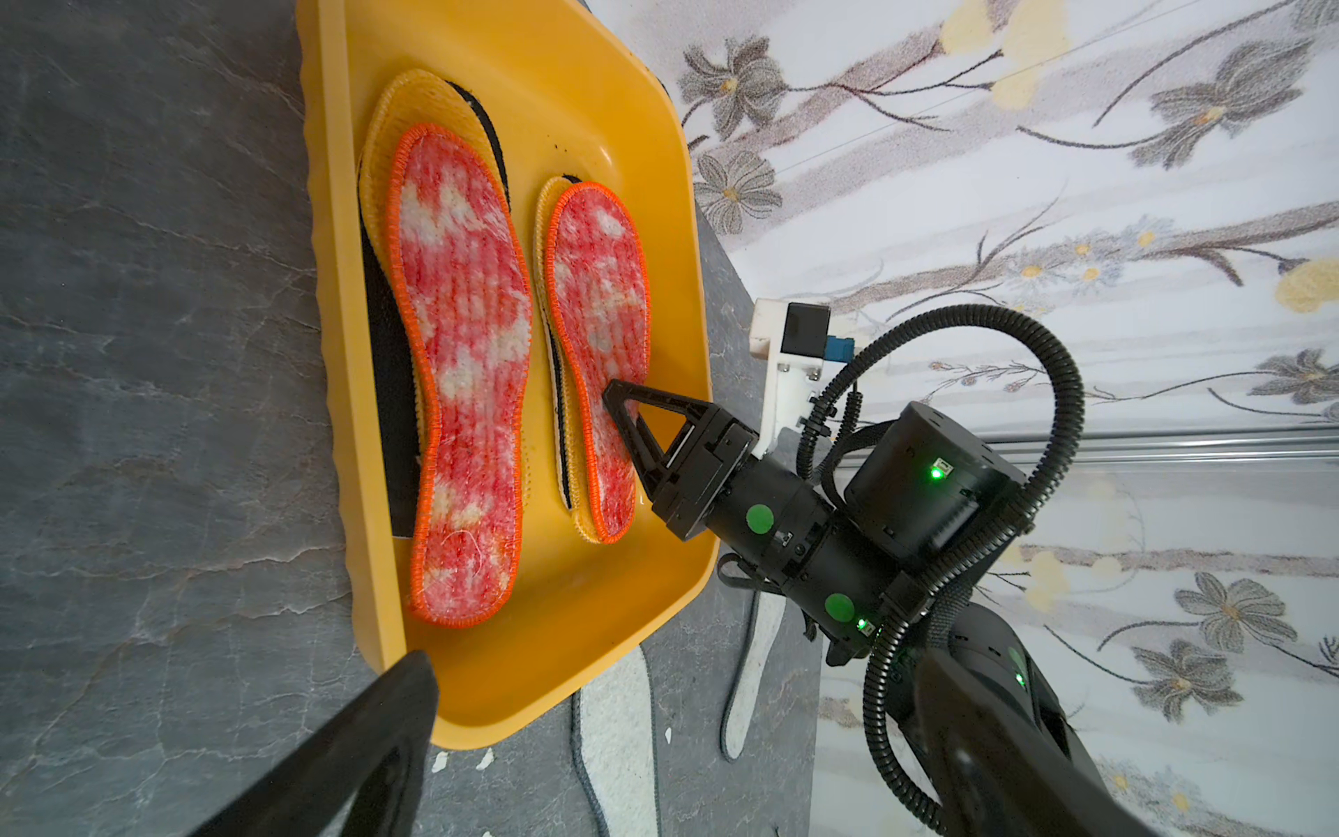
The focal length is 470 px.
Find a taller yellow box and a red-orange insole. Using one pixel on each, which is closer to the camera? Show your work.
Taller yellow box: pixel (583, 114), depth ≈ 33.5 cm
Red-orange insole: pixel (457, 266), depth ≈ 23.4 cm
Comparison: 23.4 < 33.5
Closer to the camera: red-orange insole
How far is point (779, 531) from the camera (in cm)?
24.3
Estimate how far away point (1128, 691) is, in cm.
63.8
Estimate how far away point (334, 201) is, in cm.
16.1
